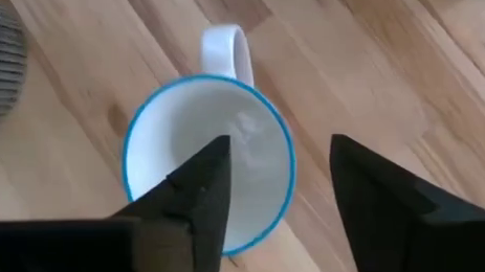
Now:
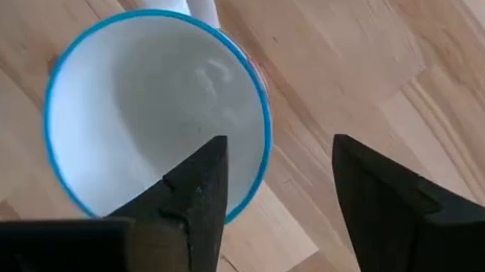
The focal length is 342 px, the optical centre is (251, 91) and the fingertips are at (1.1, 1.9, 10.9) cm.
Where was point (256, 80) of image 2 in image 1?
[286, 131]
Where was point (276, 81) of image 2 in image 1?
[300, 136]
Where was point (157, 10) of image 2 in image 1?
[215, 76]
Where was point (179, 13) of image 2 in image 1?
[229, 77]
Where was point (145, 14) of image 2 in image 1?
[205, 78]
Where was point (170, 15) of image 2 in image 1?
[222, 79]
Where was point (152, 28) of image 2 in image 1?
[209, 89]
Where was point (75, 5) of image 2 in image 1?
[137, 66]
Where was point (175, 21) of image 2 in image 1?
[227, 84]
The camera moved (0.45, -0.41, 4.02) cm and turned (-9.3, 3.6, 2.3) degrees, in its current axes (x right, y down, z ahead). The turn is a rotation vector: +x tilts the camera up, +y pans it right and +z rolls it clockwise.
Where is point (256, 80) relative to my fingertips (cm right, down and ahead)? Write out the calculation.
In image 1: (286, 131)
Lens distortion: small
Without the rotation = (286, 131) rotated by (9.3, -3.6, -2.3) degrees = (265, 74)
Shift in x = 265 - 256 = 9 px, too small to triangulate
Depth ≈ 11.6 cm
Right of the camera = (x - centre x) · depth / focal length = (256 - 251) · 11.6 / 342 = 0.2 cm
Down from the camera = (y - centre y) · depth / focal length = (80 - 91) · 11.6 / 342 = -0.4 cm
From the fingertips = (right, down, depth) - fingertips = (0.2, -0.4, 11.6) - (1.1, 1.9, 10.9) = (-0.9, -2.3, 0.7) cm
Between the fingers? no
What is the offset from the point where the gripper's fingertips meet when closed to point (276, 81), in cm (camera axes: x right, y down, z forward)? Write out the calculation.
In image 1: (300, 136)
Lens distortion: small
Without the rotation = (300, 136) rotated by (9.3, -3.6, -2.3) degrees = (279, 79)
Shift in x = 279 - 276 = 3 px, too small to triangulate
Depth ≈ 22.0 cm
Right of the camera = (x - centre x) · depth / focal length = (276 - 251) · 22.0 / 342 = 1.6 cm
Down from the camera = (y - centre y) · depth / focal length = (81 - 91) · 22.0 / 342 = -0.6 cm
From the fingertips = (right, down, depth) - fingertips = (1.6, -0.6, 22.0) - (1.1, 1.9, 10.9) = (0.5, -2.5, 11.1) cm
Between the fingers? no
